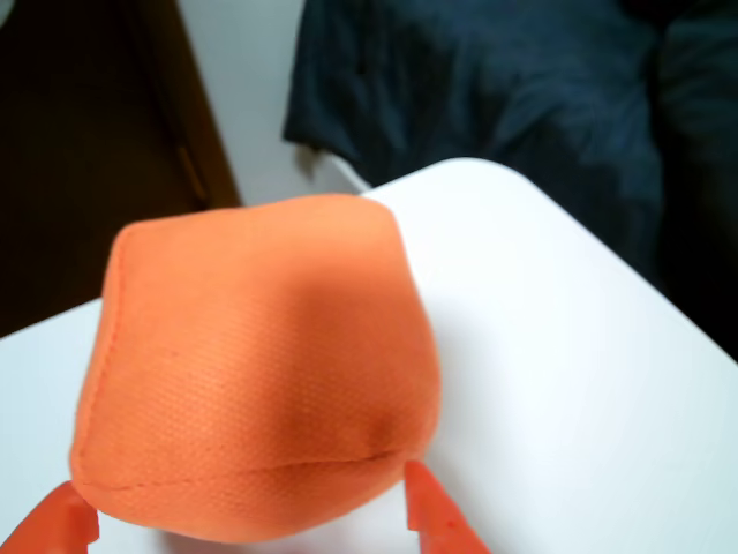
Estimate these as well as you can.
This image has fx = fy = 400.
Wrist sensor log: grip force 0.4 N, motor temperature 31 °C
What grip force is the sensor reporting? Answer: 0.4 N
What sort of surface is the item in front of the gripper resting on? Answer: A smooth white tabletop
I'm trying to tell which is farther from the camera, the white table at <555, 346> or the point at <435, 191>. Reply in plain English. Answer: Between the white table at <555, 346> and the point at <435, 191>, the one lying at greater depth is the point at <435, 191>.
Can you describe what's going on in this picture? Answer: An orange, stitched fabric object with a soft, cube-like shape sits on a smooth white surface, with two orange gripper tips showing at the bottom edge. Behind it, out of focus, are dark blue fabric, a pale wall and a dark brown area.
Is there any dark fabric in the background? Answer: Yes, at the upper right.
